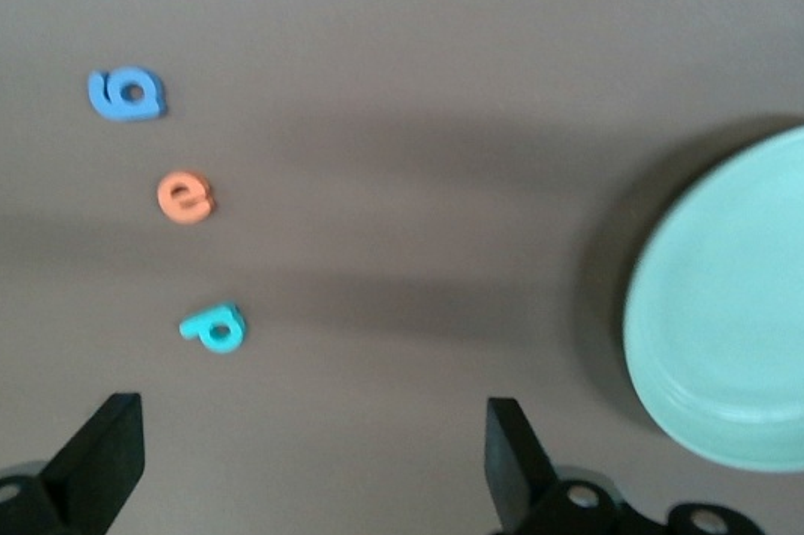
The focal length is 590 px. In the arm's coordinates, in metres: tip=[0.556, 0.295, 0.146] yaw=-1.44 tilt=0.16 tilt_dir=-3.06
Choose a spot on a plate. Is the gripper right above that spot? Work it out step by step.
Plate: pixel (732, 297)
Spot straight below the gripper: (336, 232)
Error right in the picture ≈ 0.213 m
Error up in the picture ≈ -0.038 m
Picture right, in the arm's axes = (cos(yaw), sin(yaw)) = (cos(-1.44), sin(-1.44)) = (0.130, -0.991)
Picture up, in the arm's axes = (-sin(yaw), cos(yaw)) = (0.991, 0.130)
Move = error right × picture right + error up × picture up = 0.213 × (0.130, -0.991) + (-0.038) × (0.991, 0.130) = (-0.010, -0.216) m
Target = tip + move = (0.556, 0.295) + (-0.010, -0.216) = (0.546, 0.079) m
Distance to move = √((-0.010)² + (-0.216)²) = 0.216 m
Lined up (within 0.02 m)? 0.216 ≥ 0.02, so no
